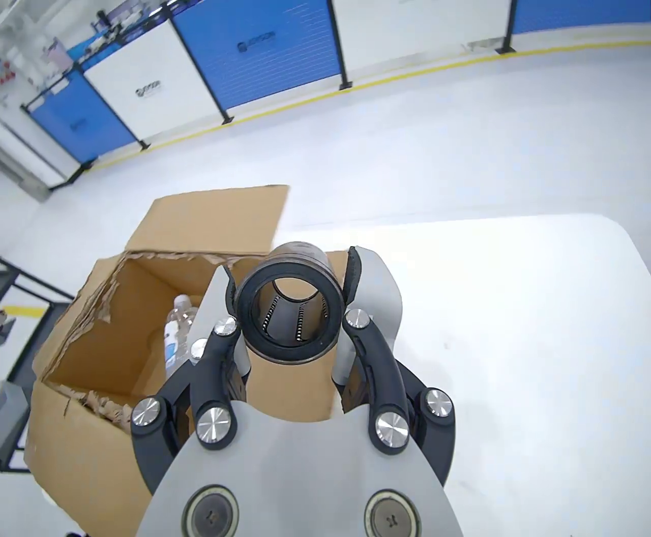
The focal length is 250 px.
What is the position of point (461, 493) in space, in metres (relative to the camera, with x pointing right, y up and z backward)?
(0.173, -0.257, -0.251)

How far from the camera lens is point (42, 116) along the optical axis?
2.884m

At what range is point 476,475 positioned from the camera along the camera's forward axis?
0.837ft

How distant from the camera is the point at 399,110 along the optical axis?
1881mm

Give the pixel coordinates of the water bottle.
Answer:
(175, 330)

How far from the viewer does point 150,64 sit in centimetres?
240.8

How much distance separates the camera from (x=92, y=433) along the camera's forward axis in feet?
0.869

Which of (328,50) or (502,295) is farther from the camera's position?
(328,50)

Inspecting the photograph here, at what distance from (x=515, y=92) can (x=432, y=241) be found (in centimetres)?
210.5

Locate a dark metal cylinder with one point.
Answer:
[290, 310]

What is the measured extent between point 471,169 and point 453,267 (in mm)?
1284

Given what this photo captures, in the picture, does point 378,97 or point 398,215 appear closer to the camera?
point 398,215

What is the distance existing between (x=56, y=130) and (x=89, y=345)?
175.19 inches

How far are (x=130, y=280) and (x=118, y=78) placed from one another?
343.6cm

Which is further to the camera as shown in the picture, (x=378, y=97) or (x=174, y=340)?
(x=378, y=97)

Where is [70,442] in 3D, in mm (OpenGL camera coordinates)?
(-274, -208, -266)

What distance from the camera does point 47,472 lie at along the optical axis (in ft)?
0.854

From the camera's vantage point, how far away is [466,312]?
0.354 meters

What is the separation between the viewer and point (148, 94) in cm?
266.7
